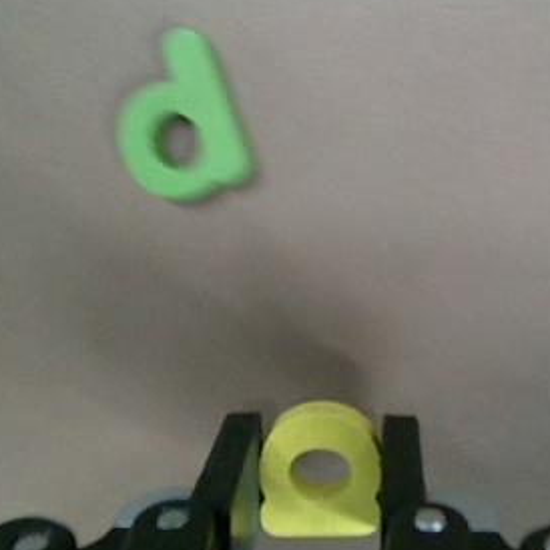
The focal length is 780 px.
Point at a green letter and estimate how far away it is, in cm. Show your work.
Position in the image: (195, 97)
Endpoints: (117, 136), (230, 100)
Size in pixels = sqrt((230 - 117)^2 + (136 - 100)^2) = 119 px
Physical size ≈ 2.5 cm
Distance = focal length * physical size / size in pixels = 780 * 2.5 / 119 = 16.4 cm
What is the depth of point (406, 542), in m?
0.11
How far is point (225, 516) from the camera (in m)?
0.12
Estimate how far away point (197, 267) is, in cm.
17.0
